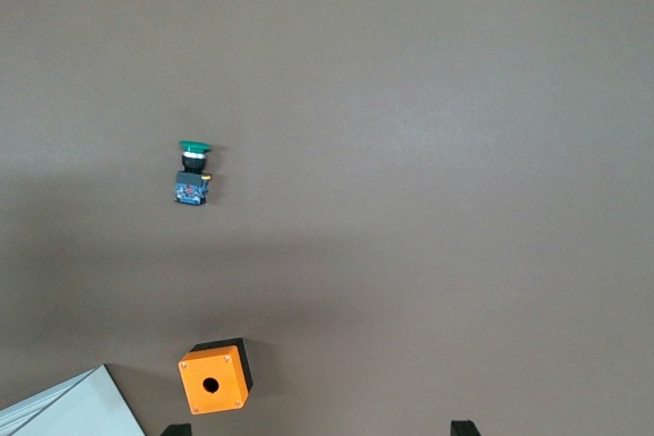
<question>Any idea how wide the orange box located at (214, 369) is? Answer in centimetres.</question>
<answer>9.0cm</answer>
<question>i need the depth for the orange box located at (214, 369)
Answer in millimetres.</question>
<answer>575mm</answer>
